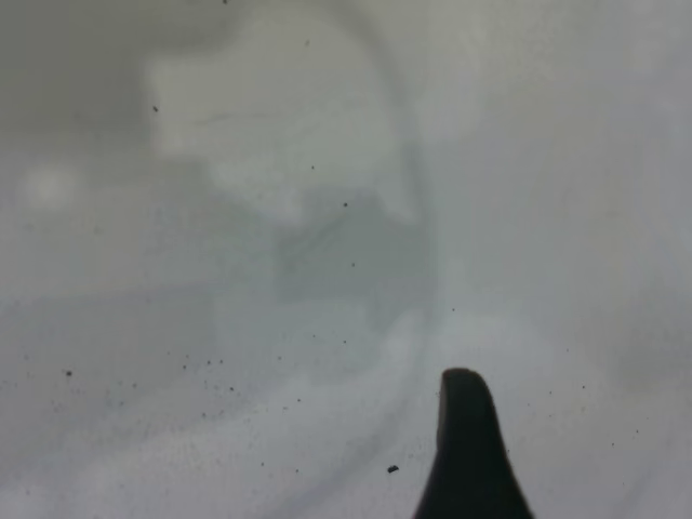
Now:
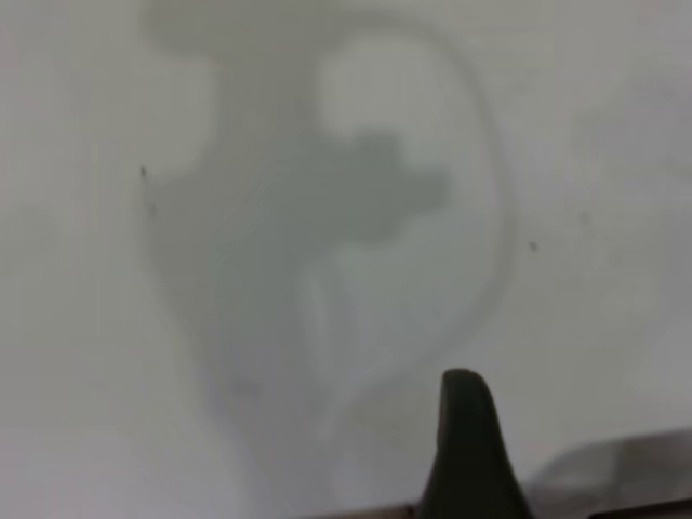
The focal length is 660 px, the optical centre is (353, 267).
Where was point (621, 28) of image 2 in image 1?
[510, 85]
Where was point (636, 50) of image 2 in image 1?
[532, 120]
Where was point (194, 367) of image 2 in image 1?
out of view
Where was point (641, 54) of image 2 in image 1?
[540, 127]
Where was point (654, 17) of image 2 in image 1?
[559, 65]
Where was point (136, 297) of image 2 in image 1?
out of view
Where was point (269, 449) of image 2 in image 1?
out of view
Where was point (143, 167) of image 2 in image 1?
out of view
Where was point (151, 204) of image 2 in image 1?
out of view
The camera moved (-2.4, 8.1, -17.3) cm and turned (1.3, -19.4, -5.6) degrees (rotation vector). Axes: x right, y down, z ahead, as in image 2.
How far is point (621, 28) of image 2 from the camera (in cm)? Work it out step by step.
Match in image 1: (510, 85)
Lens distortion: small
Without the rotation = (510, 85) rotated by (-1.3, 19.4, 5.6) degrees = (796, 104)
Shift in x = 796 - 621 = 175 px
Pixels from centre = 796 - 353 = 443 px
Depth = (focal length * move right - pixels from centre * move ahead) / shift = (660 * (-2.4) - 443 * (-17.3)) / 175 = (-1584 - (-7663.9)) / 175 = 6079.9 / 175 = 34.7 cm
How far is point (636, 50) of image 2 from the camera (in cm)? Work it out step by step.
Match in image 1: (532, 120)
Lens distortion: small
Without the rotation = (532, 120) rotated by (-1.3, 19.4, 5.6) degrees = (822, 145)
Shift in x = 822 - 636 = 186 px
Pixels from centre = 822 - 353 = 469 px
Depth = (focal length * move right - pixels from centre * move ahead) / shift = (660 * (-2.4) - 469 * (-17.3)) / 186 = (-1584 - (-8113.7)) / 186 = 6529.7 / 186 = 35.1 cm
